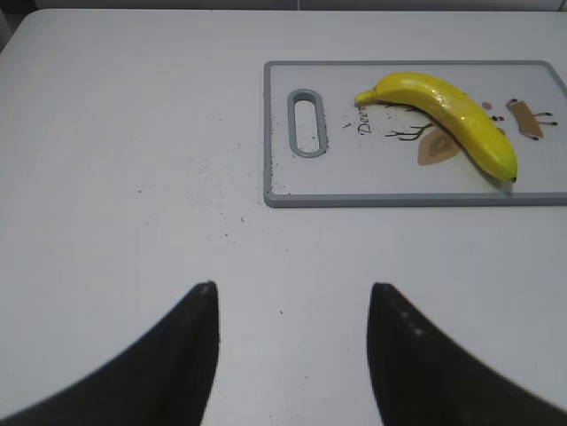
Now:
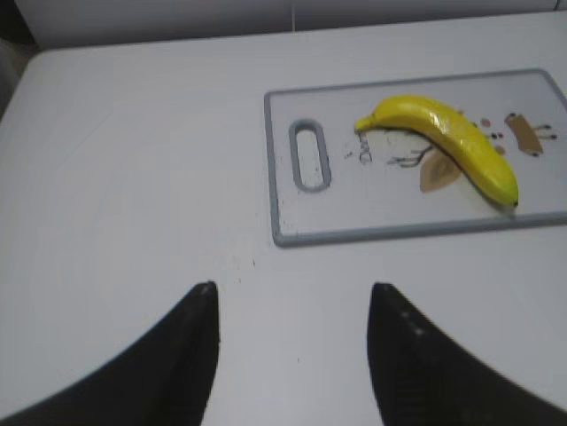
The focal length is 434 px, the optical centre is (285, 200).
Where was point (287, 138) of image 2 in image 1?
[285, 106]
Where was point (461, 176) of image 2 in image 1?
[460, 152]
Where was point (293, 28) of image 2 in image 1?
[298, 9]
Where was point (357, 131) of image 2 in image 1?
[357, 104]
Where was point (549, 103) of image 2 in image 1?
[551, 92]
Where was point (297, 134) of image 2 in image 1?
[295, 103]
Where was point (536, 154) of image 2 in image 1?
[536, 138]
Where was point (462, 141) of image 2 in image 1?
[463, 118]
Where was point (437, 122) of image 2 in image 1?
[439, 99]
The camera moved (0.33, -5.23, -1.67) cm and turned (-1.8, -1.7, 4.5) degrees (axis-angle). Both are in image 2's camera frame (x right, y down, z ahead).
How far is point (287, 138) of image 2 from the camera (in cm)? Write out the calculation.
Match in image 1: (285, 106)
Lens distortion: small
With the camera's turn undone = (285, 106) rotated by (1.8, 1.7, -4.5) degrees = (290, 91)
Parallax in y = 91 - 138 = -47 px
Pixels from centre = 91 - 200 = -109 px
Depth = (focal length · move down - pixels from centre · move ahead) / parallax = (434 · (-5.23) - (-109) · (-1.67)) / (-47) = (-2269.82 - 182.03) / (-47) = -2451.85 / (-47) = 52.2 cm
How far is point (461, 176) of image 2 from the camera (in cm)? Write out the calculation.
Match in image 1: (460, 152)
Lens distortion: small
With the camera's turn undone = (460, 152) rotated by (1.8, 1.7, -4.5) degrees = (471, 123)
Parallax in y = 123 - 176 = -53 px
Pixels from centre = 123 - 200 = -77 px
Depth = (focal length · move down - pixels from centre · move ahead) / parallax = (434 · (-5.23) - (-77) · (-1.67)) / (-53) = (-2269.82 - 128.59) / (-53) = -2398.41 / (-53) = 45.3 cm
